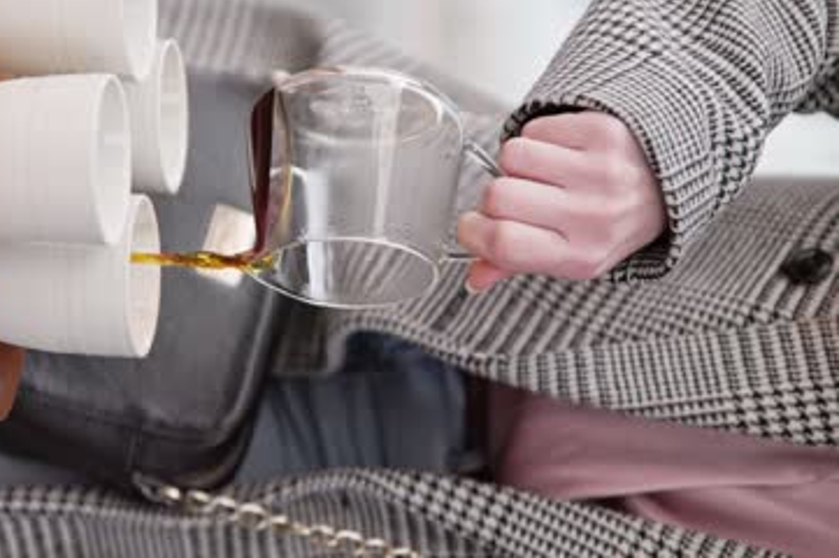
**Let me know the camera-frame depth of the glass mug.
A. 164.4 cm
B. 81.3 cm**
B. 81.3 cm

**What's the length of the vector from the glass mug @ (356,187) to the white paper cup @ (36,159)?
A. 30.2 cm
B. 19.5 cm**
B. 19.5 cm

